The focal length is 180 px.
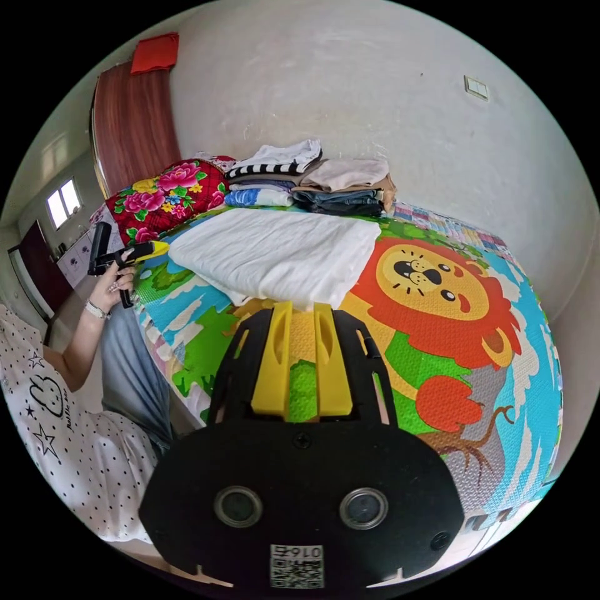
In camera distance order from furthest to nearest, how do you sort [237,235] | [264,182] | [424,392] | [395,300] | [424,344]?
[264,182], [237,235], [395,300], [424,344], [424,392]

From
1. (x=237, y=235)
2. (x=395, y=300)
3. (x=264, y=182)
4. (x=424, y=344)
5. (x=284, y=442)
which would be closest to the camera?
(x=284, y=442)

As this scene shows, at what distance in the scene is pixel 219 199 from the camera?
105.4 cm

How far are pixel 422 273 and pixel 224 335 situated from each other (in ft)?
1.65

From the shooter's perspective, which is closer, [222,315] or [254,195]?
[222,315]

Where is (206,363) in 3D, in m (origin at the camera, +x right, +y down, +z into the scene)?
(-0.173, 0.102, 0.282)

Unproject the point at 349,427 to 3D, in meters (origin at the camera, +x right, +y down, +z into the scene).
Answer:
(0.016, 0.040, 0.049)

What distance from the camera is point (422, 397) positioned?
203 millimetres

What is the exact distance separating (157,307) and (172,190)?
1.02 metres

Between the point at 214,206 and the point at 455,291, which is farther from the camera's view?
the point at 214,206

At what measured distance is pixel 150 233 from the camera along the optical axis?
73.9 centimetres

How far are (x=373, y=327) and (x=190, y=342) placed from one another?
14.25 inches

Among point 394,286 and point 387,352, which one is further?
point 394,286

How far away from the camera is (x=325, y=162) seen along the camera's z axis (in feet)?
2.81

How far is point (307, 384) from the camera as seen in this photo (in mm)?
242

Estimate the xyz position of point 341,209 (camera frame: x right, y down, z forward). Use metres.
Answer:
(0.178, -0.442, 0.717)

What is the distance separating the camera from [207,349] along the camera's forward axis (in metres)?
0.30

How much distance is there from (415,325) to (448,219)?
102.1cm

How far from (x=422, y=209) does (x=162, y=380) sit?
5.560ft

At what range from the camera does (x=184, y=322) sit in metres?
0.36

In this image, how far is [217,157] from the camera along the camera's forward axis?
1.07 m

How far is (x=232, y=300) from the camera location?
1.237ft

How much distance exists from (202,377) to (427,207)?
54.07 inches
